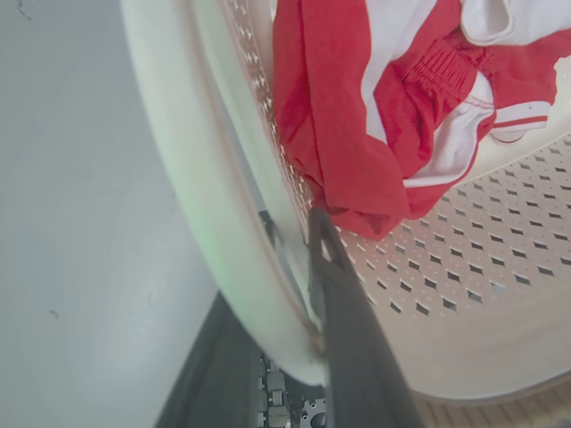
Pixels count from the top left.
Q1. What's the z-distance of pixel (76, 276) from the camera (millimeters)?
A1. 459 millimetres

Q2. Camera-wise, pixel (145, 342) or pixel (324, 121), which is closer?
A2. Pixel (324, 121)

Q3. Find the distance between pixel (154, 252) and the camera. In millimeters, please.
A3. 452 millimetres

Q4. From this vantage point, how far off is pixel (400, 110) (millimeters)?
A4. 187 millimetres

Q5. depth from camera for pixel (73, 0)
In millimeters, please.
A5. 389 millimetres

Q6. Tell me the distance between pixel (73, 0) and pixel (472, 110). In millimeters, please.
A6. 458 millimetres

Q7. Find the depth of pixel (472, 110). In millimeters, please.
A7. 190 millimetres

